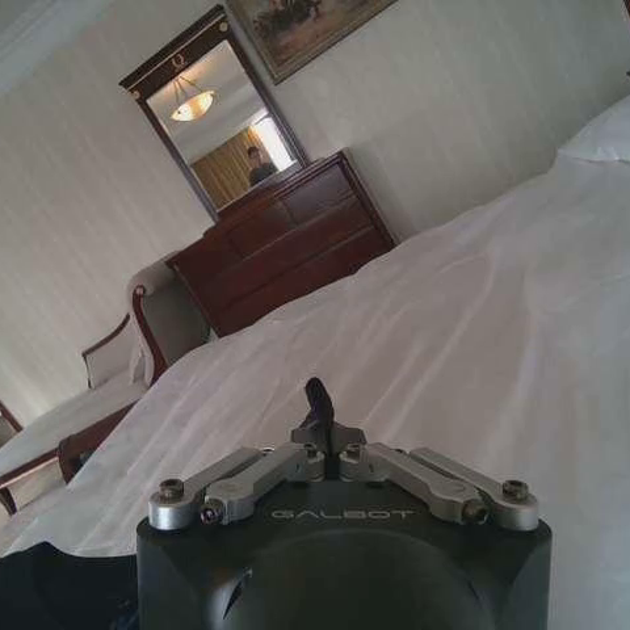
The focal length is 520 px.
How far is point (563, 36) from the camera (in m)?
2.693
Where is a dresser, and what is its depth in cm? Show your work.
Position in the image: (303, 230)
Edges: (187, 289), (369, 198)
Apparent size = sqrt((369 - 187)^2 + (289 - 198)^2) = 203 px
Real size ≈ 114.8 cm
Depth = focal length * real size / apparent size = 520 * 114.8 / 203 = 294.1 cm
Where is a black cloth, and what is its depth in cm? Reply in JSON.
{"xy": [263, 171], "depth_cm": 312.2}
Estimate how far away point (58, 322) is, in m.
3.713
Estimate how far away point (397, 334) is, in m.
0.732
